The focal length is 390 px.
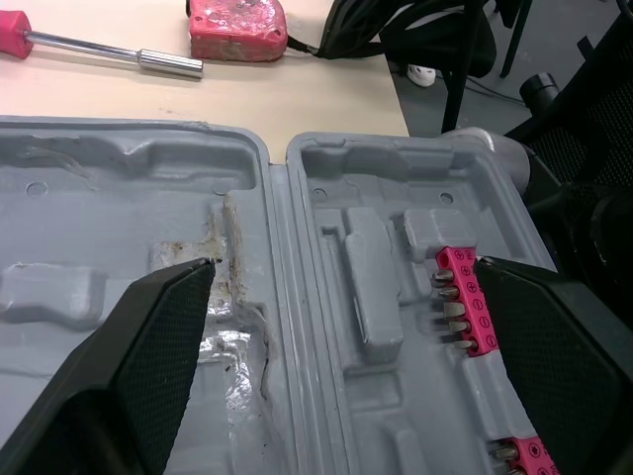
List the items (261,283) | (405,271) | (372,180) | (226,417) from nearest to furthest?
(226,417)
(261,283)
(405,271)
(372,180)

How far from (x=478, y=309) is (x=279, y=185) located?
100mm

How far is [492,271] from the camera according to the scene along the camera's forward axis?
9.4 centimetres

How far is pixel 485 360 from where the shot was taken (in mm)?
153

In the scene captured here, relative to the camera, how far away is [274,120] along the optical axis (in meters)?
0.213

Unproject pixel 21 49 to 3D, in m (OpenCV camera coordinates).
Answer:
(-0.151, -0.099, 0.197)

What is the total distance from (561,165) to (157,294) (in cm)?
52.8

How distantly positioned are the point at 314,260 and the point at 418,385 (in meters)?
0.062

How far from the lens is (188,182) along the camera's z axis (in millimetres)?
172

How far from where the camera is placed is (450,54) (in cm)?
83.2

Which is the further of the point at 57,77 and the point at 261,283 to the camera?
the point at 57,77

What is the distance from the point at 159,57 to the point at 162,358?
0.196 meters

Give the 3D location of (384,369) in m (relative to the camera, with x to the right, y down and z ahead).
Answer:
(0.026, 0.048, 0.145)

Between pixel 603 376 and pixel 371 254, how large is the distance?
109mm

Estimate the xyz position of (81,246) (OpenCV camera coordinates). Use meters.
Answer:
(-0.090, 0.002, 0.148)

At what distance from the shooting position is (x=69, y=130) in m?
0.161

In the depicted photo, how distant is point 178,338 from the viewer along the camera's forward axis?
77mm

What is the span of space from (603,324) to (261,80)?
213mm

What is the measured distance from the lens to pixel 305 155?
0.181m

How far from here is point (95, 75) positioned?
204 millimetres

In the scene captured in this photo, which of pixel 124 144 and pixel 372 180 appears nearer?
pixel 124 144

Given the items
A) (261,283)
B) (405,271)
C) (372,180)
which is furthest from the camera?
(372,180)
